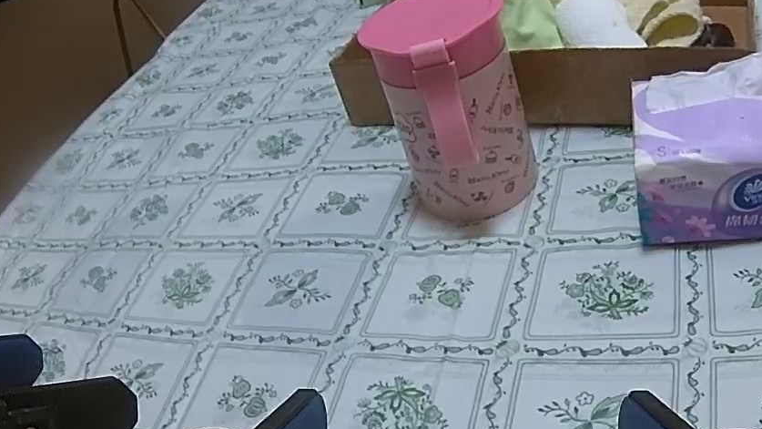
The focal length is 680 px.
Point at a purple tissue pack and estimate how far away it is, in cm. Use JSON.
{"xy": [745, 163], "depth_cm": 34.4}
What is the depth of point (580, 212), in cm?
43.7
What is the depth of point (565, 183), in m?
0.47
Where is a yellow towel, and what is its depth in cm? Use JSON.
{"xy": [664, 11], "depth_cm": 50.2}
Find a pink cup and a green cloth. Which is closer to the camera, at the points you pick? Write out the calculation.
Pink cup: at (436, 44), depth ≈ 36.9 cm
Green cloth: at (527, 19), depth ≈ 55.4 cm
Comparison: 36.9 < 55.4
Closer: pink cup
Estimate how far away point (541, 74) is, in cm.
48.4
